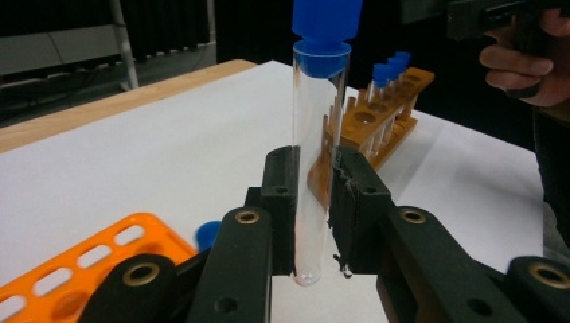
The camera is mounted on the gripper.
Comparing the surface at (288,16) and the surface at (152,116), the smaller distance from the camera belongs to the surface at (152,116).
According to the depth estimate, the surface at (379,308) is 22 cm from the camera.
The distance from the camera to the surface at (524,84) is 25 cm.
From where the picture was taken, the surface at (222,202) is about 29 cm away.
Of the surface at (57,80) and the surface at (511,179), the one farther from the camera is the surface at (57,80).
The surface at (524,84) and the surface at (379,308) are 23 cm apart.
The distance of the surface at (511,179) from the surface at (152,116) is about 48 cm.
